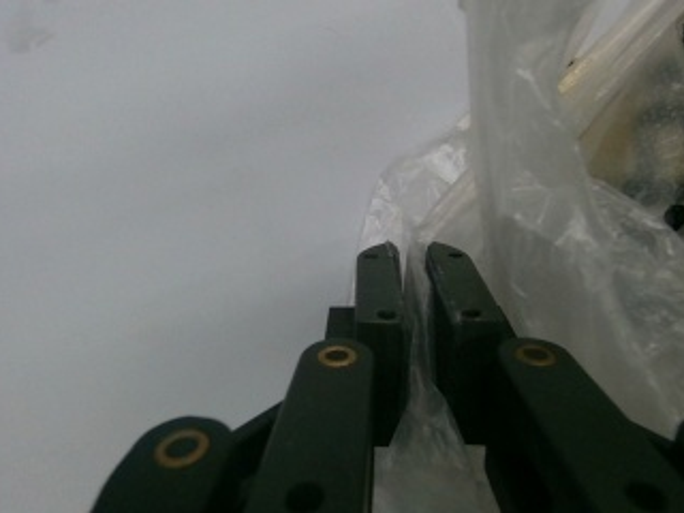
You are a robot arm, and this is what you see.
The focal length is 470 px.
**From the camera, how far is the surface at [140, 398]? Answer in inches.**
4.1 inches

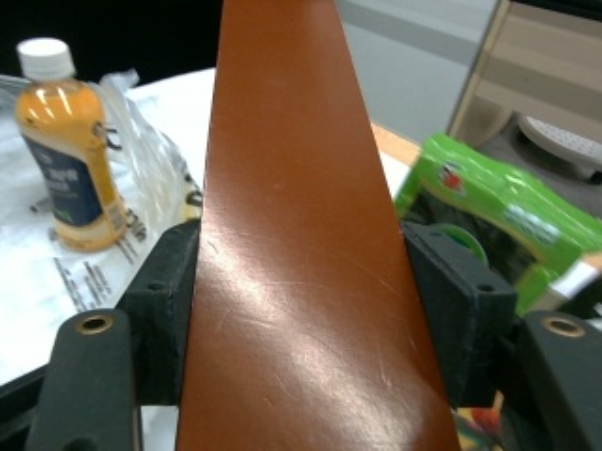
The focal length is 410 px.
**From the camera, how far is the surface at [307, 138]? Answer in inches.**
5.2 inches

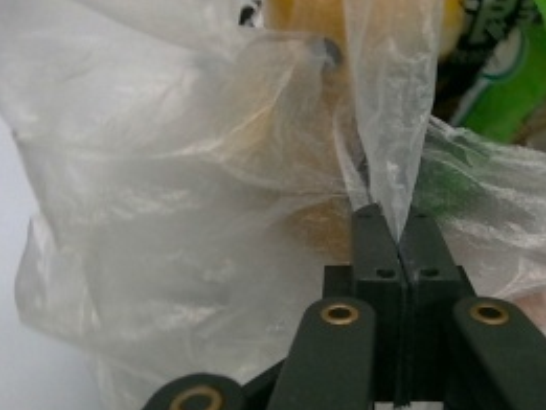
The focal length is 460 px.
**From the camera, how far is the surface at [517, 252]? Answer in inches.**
5.3 inches

